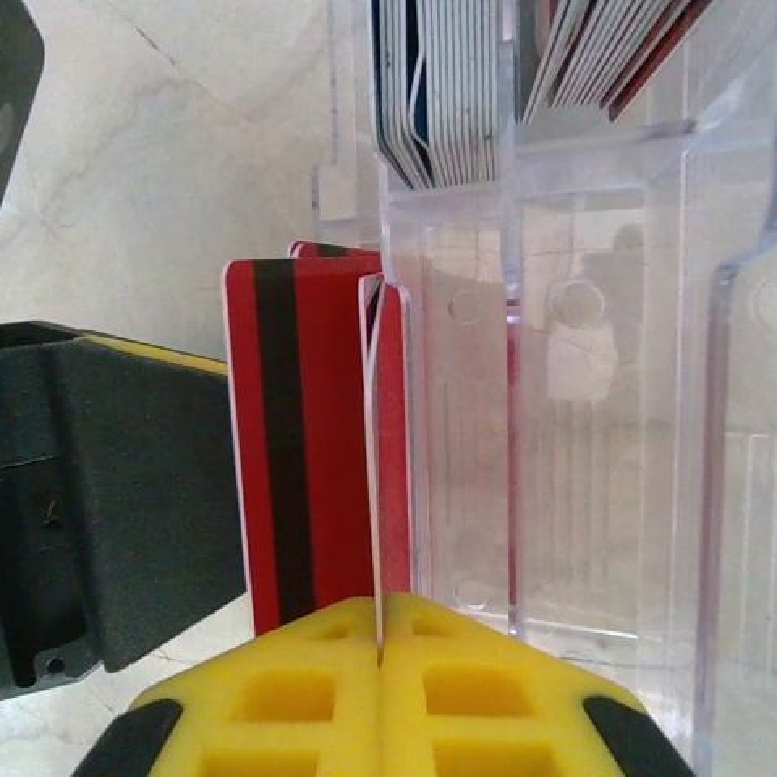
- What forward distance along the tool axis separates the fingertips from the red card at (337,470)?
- 11 millimeters
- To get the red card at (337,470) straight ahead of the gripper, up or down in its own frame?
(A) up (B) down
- A
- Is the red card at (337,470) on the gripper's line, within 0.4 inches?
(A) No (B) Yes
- A
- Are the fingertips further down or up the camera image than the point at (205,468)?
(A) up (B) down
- B
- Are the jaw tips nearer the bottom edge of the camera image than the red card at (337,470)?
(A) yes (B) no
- A
